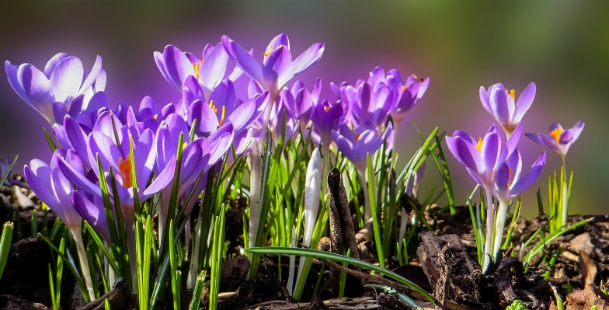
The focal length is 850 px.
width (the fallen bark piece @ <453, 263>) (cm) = 2.3
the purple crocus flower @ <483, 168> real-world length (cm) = 6.7
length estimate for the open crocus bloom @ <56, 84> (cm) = 4.4
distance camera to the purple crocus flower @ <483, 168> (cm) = 39.4
